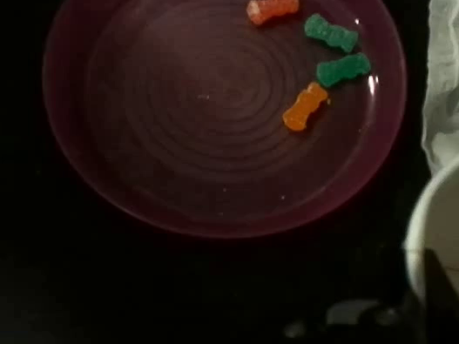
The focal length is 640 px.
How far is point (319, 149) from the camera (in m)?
0.338
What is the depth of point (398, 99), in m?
0.335
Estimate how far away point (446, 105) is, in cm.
33.5
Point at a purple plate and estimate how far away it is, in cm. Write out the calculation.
Position in the image: (192, 165)
Edges: (42, 85), (407, 72)
Size in the image = sqrt((407 - 42)^2 + (85 - 72)^2) = 365 px
Actual size: about 18.7 cm
Distance from the camera = focal length * actual size / size in the image = 640 * 18.7 / 365 = 32.8 cm
